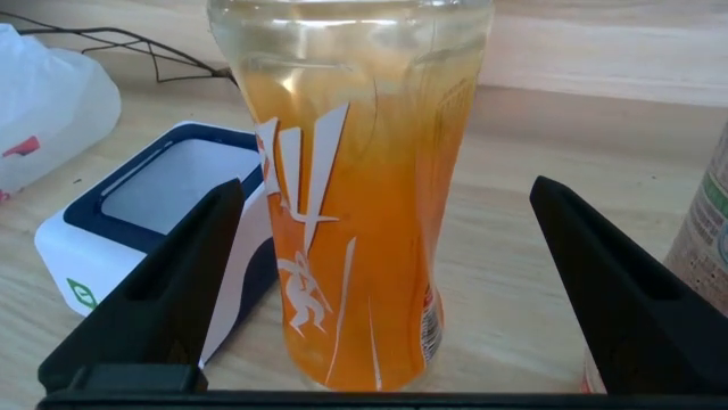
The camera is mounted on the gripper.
- the point at (51, 283) distance from viewpoint (metres): 0.221
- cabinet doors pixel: cabinet doors not visible
- nearer the camera, the scanner located at (105, 260) or the point at (52, 199): scanner located at (105, 260)
